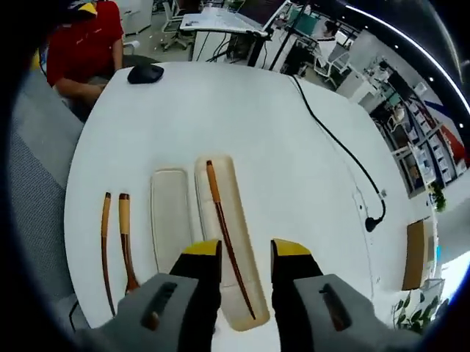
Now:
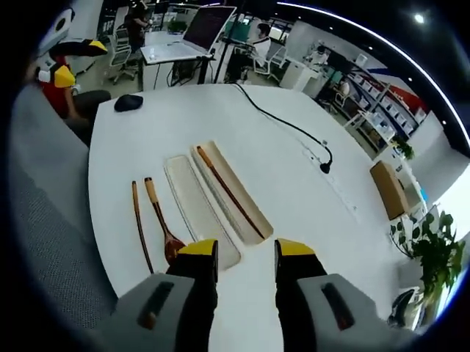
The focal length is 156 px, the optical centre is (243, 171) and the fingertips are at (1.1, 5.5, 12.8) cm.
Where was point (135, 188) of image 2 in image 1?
[108, 204]
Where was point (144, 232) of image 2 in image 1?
[109, 269]
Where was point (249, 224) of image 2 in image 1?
[241, 293]
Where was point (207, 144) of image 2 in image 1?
[224, 160]
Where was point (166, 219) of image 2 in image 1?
[133, 261]
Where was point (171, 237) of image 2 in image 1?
[136, 287]
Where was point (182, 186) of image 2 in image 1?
[165, 221]
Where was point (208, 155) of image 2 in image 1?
[218, 179]
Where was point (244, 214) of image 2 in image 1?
[239, 279]
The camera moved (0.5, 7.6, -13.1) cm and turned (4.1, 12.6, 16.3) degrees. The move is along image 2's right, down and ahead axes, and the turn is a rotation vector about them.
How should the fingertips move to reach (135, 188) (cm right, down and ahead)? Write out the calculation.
Same point in image 1: (108, 204)
Lens distortion: too large to triangulate
Depth by eye ≈ 23.4 cm
Right of the camera ≈ -19.8 cm
Down from the camera ≈ 3.2 cm
Offset = (right, down, depth) - fingertips = (-19.8, 3.2, 23.4) - (1.1, 5.5, 12.8) = (-20.9, -2.3, 10.6) cm
Between the fingers? no
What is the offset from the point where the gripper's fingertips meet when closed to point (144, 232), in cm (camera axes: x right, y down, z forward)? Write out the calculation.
Same point in image 1: (109, 269)
Lens distortion: too large to triangulate
Depth by eye ≈ 20.1 cm
Right of the camera ≈ -16.0 cm
Down from the camera ≈ 10.0 cm
Offset = (right, down, depth) - fingertips = (-16.0, 10.0, 20.1) - (1.1, 5.5, 12.8) = (-17.1, 4.5, 7.3) cm
Between the fingers? no
